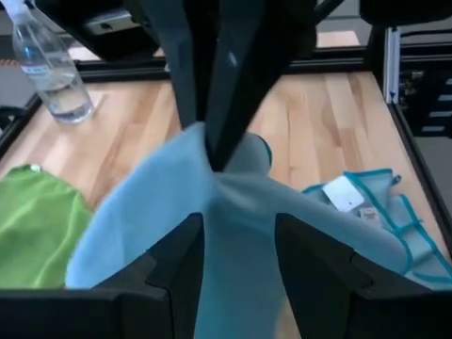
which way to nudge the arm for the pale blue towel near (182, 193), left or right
Left, as far as I can tell.
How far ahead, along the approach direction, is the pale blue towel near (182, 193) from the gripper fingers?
Looks like 1.3 centimeters.
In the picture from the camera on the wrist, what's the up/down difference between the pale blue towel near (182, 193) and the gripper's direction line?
Go 0.7 centimeters up.
